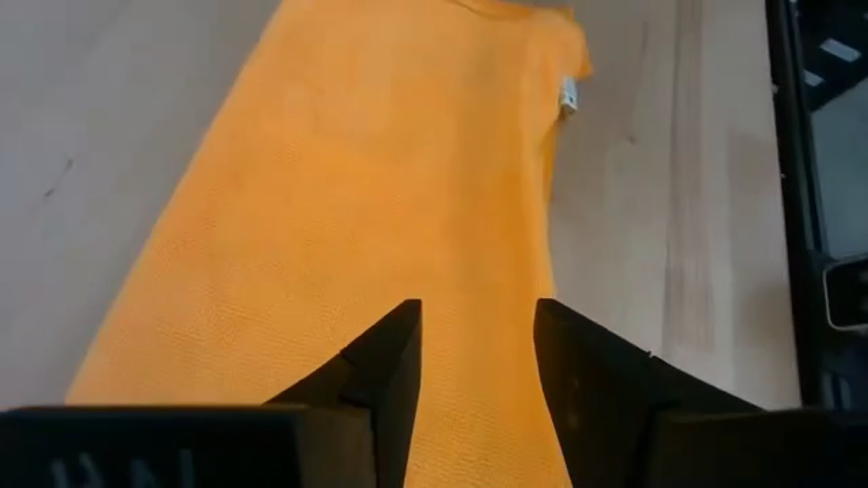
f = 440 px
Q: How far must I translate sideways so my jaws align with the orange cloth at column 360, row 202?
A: I need to move sideways to line up with the orange cloth at column 360, row 202, and the move is 4.9 cm left.
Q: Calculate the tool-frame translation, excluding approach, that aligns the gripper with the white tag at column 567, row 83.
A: To line the gripper up with the white tag at column 567, row 83 in its own frame, it should move 7.4 cm right and 5.9 cm up.
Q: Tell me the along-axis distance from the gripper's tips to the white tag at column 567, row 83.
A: The approach depth from the fingertips to the white tag at column 567, row 83 is about 20.9 cm.
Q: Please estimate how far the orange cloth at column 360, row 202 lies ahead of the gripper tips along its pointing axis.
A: Moving straight along its axis, the tool tip reaches the level of the orange cloth at column 360, row 202 after 11.8 cm.
